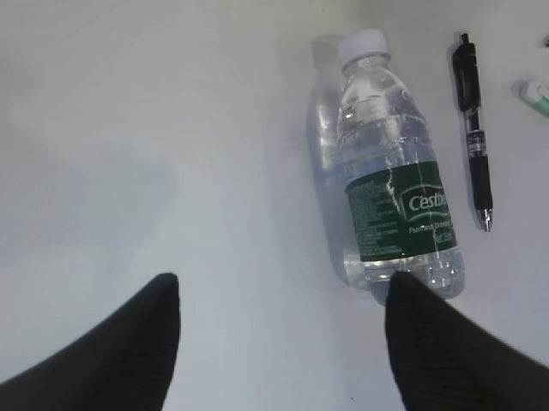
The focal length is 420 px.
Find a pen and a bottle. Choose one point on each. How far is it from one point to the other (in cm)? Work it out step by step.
Pen: at (466, 70), depth ≈ 31.3 cm
Bottle: at (405, 233), depth ≈ 24.8 cm
Difference in the image plane ≈ 13.0 cm
Depth difference = 31.3 - 24.8 = 6.5 cm
Straight-line distance = √(difference in the image plane² + depth difference²) = √(13.0² + 6.5²) = 14.5 cm
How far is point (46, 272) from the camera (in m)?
0.29
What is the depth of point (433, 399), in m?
0.09
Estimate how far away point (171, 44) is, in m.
0.31
